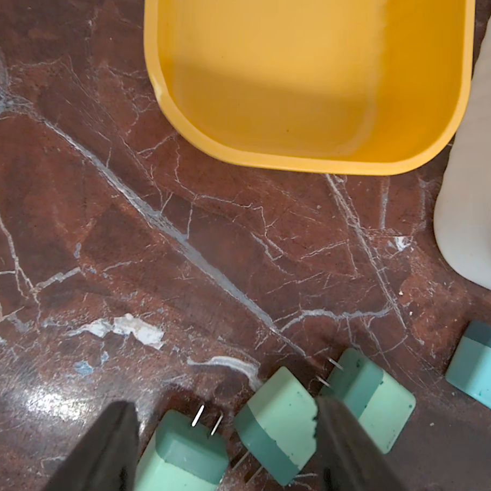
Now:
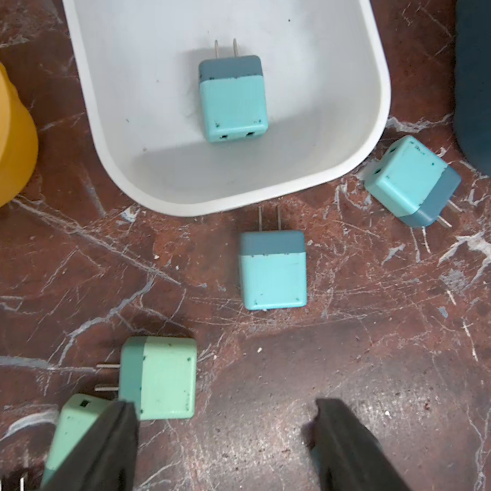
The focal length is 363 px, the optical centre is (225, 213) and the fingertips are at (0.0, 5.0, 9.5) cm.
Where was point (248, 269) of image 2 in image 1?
[486, 360]
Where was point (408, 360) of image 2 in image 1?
out of view
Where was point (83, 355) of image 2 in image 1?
[303, 336]
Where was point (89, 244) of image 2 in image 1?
[357, 245]
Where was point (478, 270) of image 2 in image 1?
out of view
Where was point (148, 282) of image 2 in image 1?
[383, 310]
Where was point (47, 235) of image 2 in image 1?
[331, 213]
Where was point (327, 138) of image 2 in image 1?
out of view
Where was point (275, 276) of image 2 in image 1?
out of view
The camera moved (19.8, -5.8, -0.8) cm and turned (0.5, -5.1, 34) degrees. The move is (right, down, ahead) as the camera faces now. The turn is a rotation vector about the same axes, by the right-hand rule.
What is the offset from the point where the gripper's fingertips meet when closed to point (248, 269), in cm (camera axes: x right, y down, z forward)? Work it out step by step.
Match in image 1: (486, 360)
Lens distortion: small
Corrected for the turn = (486, 360) rotated by (-0.5, 5.1, -34) degrees = (581, 180)
Shift in x = 581 - 248 = 333 px
Pixels from centre = 581 - 225 = 356 px
Depth = (focal length * move right - pixels from centre * move ahead) / shift = (363 * 19.8 - 356 * (-0.8)) / 333 = (7187.4 - (-284.8)) / 333 = 7472.2 / 333 = 22.4 cm
Right of the camera ~ 1.4 cm
Down from the camera ~ 3.2 cm
Offset = (right, down, depth) - fingertips = (1.4, 3.2, 22.4) - (0.0, 5.0, 9.5) = (1.4, -1.8, 12.9) cm
Is that point where the fingertips would close? no
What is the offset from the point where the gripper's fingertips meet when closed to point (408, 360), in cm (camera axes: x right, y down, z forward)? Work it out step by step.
Match in image 1: out of view, so can't triangulate
Depth by eye ~ 25.5 cm
Right of the camera ~ 12.9 cm
Down from the camera ~ 9.7 cm
Offset = (right, down, depth) - fingertips = (12.9, 9.7, 25.5) - (0.0, 5.0, 9.5) = (12.9, 4.7, 16.0) cm
Is that point where the fingertips would close? no
